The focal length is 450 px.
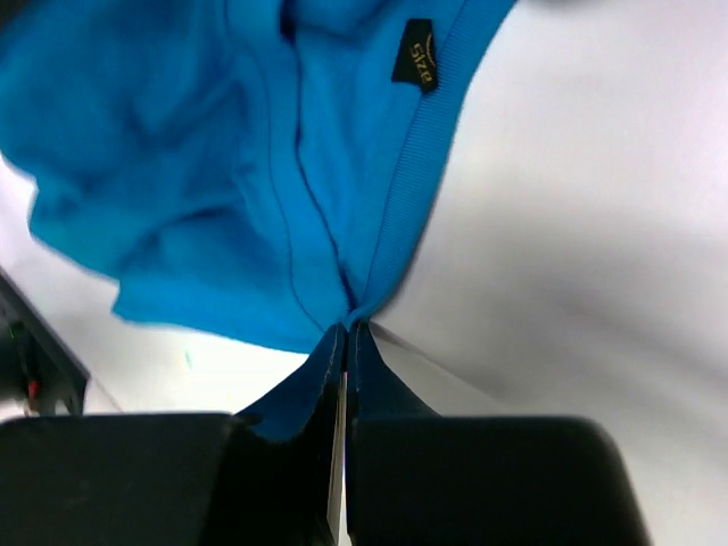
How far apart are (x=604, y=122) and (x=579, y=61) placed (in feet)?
0.052

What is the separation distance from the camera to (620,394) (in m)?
0.110

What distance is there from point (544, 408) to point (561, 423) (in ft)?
0.321

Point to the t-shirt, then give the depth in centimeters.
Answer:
(205, 172), 18.8 centimeters

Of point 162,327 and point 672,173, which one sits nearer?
point 672,173

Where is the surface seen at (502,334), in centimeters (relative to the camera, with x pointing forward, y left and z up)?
(12.6, -3.8, -1.6)

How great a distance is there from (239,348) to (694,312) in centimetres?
16.7

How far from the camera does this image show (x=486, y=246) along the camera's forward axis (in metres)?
0.126

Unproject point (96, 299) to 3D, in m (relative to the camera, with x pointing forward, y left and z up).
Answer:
(0.286, 0.174, -0.015)

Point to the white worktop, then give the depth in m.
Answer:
(593,228), 0.109 m

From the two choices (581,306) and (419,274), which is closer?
(581,306)

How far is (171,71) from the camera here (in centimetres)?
17.2

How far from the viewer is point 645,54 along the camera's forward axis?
0.322 feet

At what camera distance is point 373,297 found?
0.480 feet

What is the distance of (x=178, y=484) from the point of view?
0.031 metres

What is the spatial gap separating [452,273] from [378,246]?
26 millimetres

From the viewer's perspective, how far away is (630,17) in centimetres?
9.9

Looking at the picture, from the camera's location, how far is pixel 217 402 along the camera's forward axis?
21.7 centimetres

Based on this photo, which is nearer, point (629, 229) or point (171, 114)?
point (629, 229)
